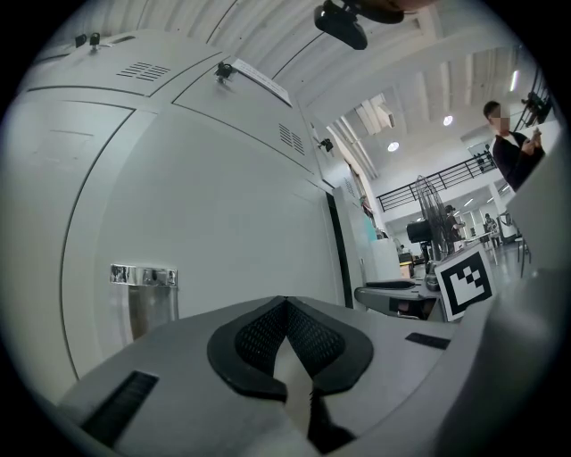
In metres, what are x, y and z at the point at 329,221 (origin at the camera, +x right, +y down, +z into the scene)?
(0.082, -0.013, 0.247)

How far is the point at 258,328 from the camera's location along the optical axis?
70mm

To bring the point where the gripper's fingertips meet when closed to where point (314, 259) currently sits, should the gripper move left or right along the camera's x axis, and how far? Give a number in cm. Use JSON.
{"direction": "right", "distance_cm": 3.1}

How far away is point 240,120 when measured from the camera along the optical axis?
6.40 inches

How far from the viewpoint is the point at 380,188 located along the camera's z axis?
179.96 inches

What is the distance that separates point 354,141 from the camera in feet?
11.99

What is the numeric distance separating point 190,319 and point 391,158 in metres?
6.28

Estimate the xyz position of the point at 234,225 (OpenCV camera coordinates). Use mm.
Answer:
(-47, -3, 117)

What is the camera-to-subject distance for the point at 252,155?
157 millimetres

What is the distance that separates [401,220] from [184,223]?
18.418 ft

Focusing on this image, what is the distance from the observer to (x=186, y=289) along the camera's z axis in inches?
2.99

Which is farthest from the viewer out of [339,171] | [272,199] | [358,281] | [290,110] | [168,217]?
[339,171]

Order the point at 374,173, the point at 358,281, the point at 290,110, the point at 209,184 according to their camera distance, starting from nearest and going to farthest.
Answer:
1. the point at 209,184
2. the point at 358,281
3. the point at 290,110
4. the point at 374,173

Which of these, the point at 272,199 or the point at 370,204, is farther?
the point at 370,204

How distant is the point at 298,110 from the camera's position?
366mm

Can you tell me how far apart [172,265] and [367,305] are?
23.9cm

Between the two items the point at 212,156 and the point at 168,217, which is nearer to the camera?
the point at 168,217

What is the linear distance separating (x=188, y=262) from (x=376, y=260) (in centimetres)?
54.3

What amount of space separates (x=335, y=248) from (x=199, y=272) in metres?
0.21

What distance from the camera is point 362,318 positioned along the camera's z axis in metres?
0.07

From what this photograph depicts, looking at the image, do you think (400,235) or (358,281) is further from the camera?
(400,235)

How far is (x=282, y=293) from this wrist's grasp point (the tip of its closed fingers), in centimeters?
2.6

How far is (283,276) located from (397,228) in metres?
5.83

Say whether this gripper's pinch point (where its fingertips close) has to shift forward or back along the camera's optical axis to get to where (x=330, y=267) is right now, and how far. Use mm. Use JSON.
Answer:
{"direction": "forward", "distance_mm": 95}

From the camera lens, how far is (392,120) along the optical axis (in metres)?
2.82

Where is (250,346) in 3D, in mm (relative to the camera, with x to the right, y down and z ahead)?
(-21, 68, 61)

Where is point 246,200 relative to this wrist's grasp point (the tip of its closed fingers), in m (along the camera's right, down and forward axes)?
(-0.049, -0.083, 0.024)
